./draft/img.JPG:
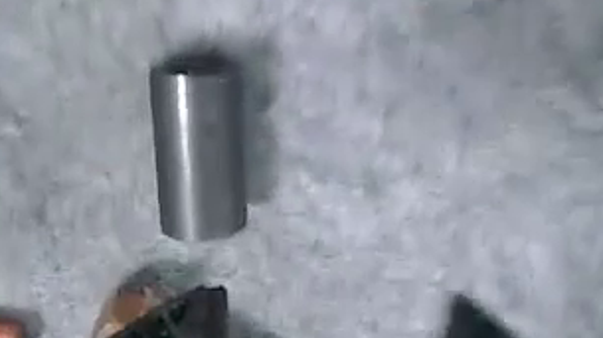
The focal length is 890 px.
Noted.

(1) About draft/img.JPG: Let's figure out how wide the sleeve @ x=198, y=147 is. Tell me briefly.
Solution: Something like 0.017 metres.
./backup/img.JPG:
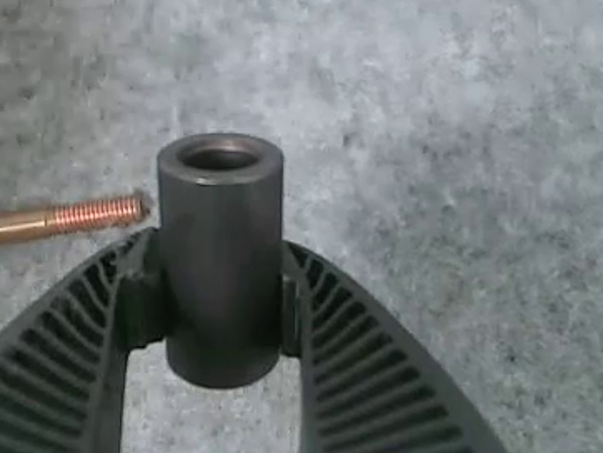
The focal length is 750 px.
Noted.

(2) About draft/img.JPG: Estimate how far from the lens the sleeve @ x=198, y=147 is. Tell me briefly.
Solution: Looks like 0.170 metres.
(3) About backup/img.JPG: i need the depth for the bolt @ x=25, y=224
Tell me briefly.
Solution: It's 0.238 metres away.
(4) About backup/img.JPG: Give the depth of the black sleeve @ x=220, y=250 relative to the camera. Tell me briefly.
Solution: Maybe 0.115 metres.
